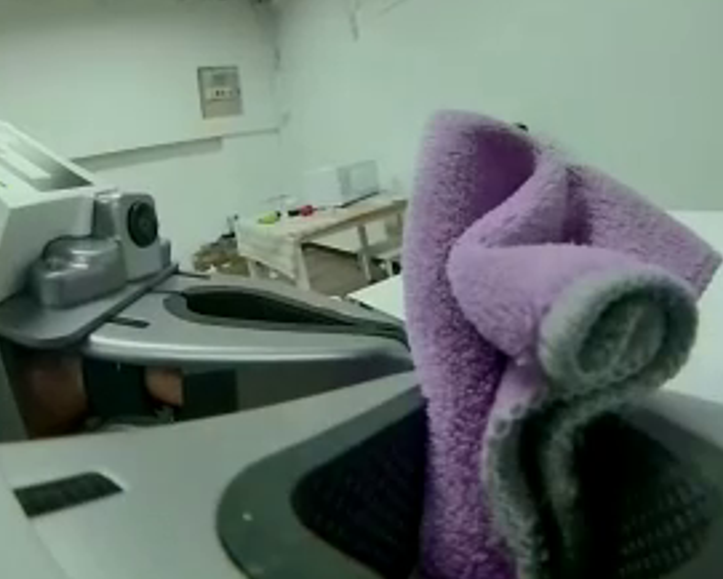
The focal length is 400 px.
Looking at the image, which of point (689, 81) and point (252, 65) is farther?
point (252, 65)

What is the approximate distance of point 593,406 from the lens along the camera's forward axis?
0.223 feet

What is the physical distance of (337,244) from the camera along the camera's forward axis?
400.9cm

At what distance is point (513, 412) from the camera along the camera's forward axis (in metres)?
0.075

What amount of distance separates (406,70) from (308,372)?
9.629 feet

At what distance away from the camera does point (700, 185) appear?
1236mm

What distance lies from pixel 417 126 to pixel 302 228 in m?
1.110

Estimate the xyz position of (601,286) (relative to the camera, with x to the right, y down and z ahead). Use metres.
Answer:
(0.035, 0.001, 0.054)

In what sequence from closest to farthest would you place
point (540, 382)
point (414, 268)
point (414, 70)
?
point (540, 382) < point (414, 268) < point (414, 70)

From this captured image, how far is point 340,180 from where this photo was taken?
102.27 inches

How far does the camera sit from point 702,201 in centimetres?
125.5

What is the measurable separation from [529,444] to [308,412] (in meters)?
0.045

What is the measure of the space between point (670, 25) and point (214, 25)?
14.192 feet

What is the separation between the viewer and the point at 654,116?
1294 mm

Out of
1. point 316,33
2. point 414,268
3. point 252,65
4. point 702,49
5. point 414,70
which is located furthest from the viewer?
point 252,65

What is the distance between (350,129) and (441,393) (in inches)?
142.20

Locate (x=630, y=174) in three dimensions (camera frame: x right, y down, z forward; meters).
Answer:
(1.207, -0.489, 1.501)

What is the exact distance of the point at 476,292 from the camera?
8.4 centimetres

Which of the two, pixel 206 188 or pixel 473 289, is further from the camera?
pixel 206 188

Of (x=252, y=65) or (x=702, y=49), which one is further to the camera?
(x=252, y=65)

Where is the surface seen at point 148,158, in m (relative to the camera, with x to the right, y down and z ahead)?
(-2.140, -1.140, 3.917)

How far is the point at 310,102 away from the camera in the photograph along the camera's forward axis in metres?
3.944
